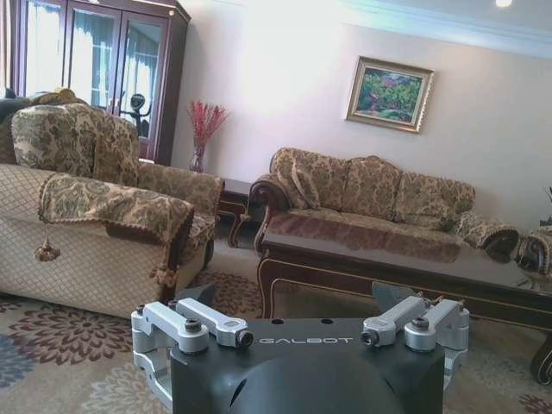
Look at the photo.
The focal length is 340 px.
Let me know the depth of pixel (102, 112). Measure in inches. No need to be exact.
77 in from the camera.
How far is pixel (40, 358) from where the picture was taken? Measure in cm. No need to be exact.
The depth is 133 cm.
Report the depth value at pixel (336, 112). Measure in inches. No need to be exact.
I'd say 142 in.
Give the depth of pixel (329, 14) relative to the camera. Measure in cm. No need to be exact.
It's about 342 cm away.
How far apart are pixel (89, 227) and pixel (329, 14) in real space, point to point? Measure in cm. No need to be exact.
About 317 cm apart.
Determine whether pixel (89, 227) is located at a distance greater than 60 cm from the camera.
yes
